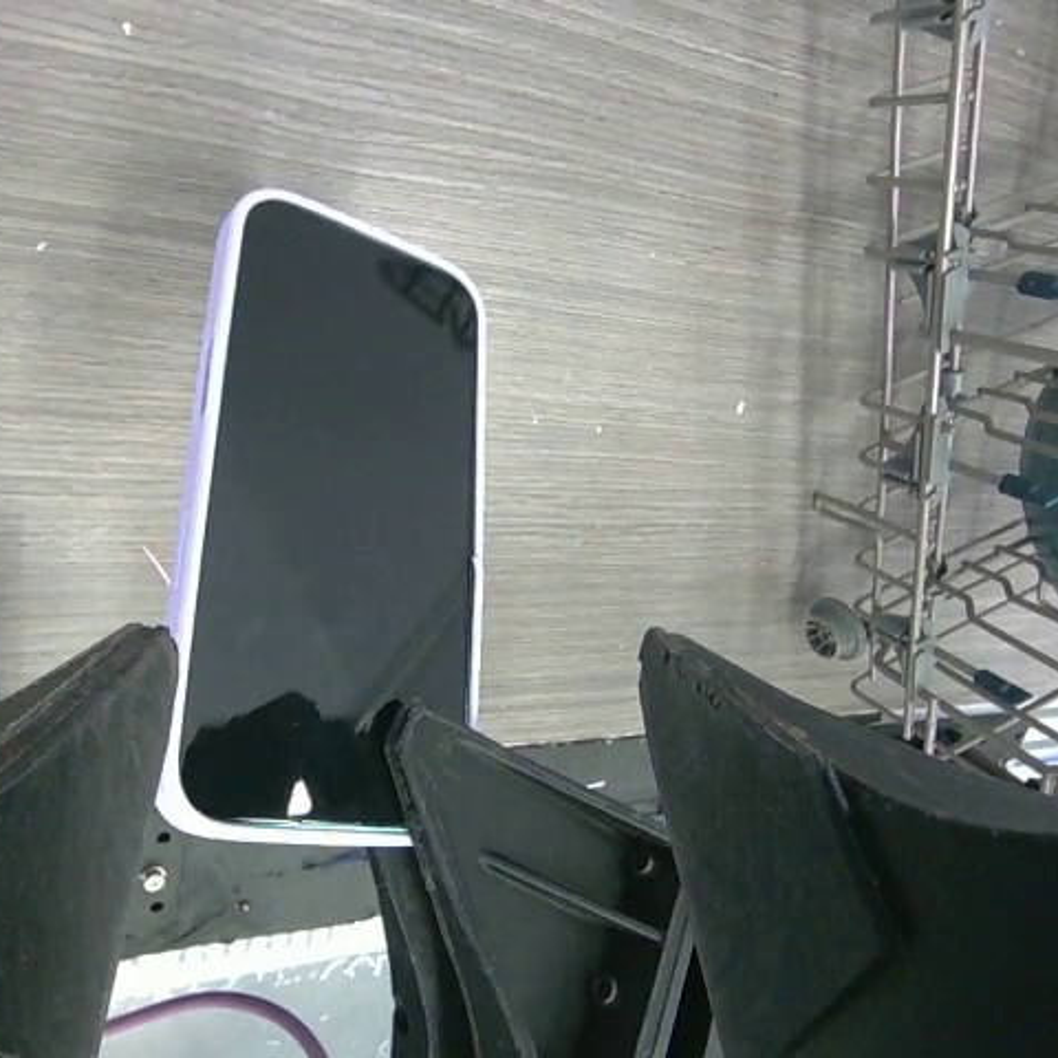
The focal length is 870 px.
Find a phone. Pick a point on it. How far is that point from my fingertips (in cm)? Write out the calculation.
Where the fingertips would meet: pixel (407, 640), depth ≈ 14.9 cm
Phone: pixel (329, 556), depth ≈ 19.3 cm
Ahead = object depth − fingertip depth = 19.3 − 14.9 = 4.4 cm
Right of the fingertips ≈ -1.8 cm
Down from the fingertips ≈ -1.3 cm
Distance = √(ahead² + right² + down²) = √(4.4² + (-1.8)² + (-1.3)²) = 4.9 cm
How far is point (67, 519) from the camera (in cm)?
31.9
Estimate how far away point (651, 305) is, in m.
0.38
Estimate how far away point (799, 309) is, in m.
0.41
